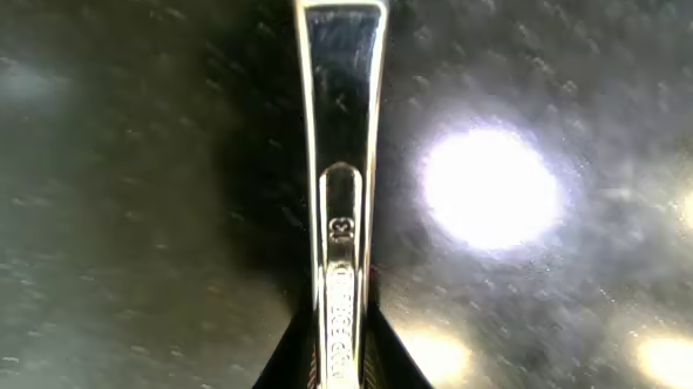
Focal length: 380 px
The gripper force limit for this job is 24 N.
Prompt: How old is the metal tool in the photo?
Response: The photo cannot show its age.

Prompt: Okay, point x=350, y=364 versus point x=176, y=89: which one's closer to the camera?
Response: Point x=176, y=89.

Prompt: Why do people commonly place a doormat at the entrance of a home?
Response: A doormat allows people to wipe dirt and moisture from their shoes before entering.

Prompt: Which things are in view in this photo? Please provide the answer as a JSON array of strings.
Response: ["shiny metal tool handle with raised markings", "dark gripper fingertips", "dark speckled surface with light reflections"]

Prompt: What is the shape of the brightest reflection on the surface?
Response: The brightest reflection is roughly round.

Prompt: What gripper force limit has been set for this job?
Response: 24 N

